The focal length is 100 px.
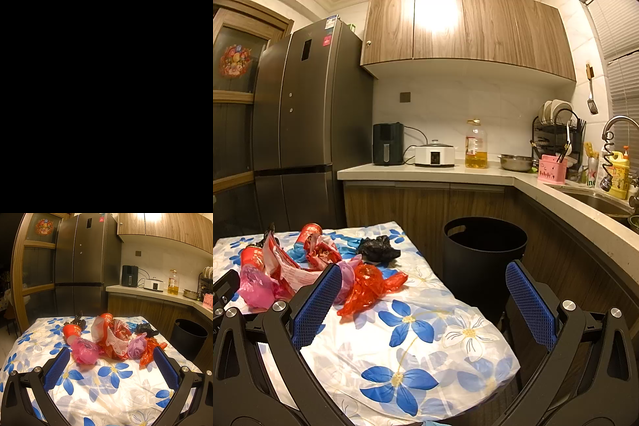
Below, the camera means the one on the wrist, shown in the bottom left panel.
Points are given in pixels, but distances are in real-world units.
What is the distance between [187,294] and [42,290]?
1933 millimetres

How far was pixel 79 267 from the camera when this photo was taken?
0.978 meters

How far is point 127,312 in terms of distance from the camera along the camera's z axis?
1.107m

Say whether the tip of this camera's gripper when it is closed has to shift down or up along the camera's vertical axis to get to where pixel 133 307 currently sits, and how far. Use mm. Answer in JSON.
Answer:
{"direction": "up", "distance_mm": 163}

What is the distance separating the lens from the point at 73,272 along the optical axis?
102.8 cm

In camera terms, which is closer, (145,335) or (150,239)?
(145,335)

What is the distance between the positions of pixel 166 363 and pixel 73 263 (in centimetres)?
121.9

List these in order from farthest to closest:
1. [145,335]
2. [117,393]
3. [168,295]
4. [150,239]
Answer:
[150,239] > [168,295] > [145,335] > [117,393]

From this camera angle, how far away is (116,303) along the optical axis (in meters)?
1.123

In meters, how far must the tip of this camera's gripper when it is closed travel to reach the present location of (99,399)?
0.168

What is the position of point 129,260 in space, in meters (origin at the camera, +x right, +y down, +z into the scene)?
(0.345, -0.927, 1.362)

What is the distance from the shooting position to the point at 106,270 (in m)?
1.010

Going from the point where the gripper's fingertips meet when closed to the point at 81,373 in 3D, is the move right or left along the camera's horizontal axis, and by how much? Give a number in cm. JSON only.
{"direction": "left", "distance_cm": 8.0}

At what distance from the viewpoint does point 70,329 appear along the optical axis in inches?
15.40

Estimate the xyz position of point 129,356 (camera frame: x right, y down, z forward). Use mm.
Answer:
(78, 125, 318)

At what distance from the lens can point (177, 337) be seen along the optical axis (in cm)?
41.1

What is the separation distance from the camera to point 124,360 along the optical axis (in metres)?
0.319

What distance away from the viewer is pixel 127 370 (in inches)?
11.03

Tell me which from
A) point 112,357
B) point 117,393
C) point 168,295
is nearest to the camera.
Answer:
point 117,393

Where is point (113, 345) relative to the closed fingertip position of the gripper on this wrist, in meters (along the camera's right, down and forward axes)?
(0.015, 0.039, 0.153)

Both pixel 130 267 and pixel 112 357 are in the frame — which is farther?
pixel 130 267

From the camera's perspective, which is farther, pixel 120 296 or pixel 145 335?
pixel 120 296

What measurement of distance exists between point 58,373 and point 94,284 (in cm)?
100.8

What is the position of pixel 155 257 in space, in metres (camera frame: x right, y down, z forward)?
(0.735, -0.939, 1.193)

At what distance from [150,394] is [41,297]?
1464mm

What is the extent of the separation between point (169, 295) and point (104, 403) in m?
1.157

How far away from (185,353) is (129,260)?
1.467 metres
